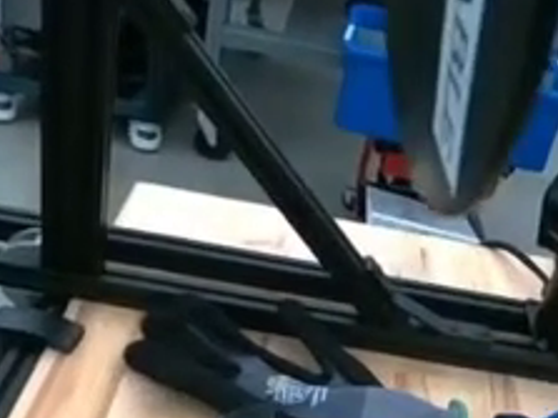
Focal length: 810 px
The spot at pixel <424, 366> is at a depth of 549 millimeters.
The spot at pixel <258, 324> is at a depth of 554 millimeters.
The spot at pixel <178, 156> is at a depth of 2423 millimeters.
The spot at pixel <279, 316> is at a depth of 552 millimeters.
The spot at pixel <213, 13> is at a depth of 2374 millimeters.
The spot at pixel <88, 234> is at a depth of 542 millimeters.
